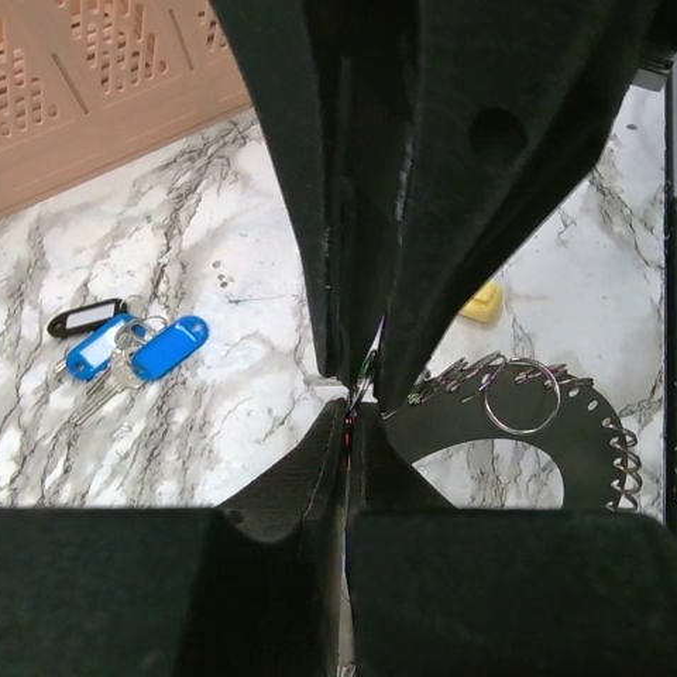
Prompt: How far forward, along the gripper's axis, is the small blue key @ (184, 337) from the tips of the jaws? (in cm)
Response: 12.8 centimeters

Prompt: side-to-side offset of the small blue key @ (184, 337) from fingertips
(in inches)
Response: left: 4.2 inches

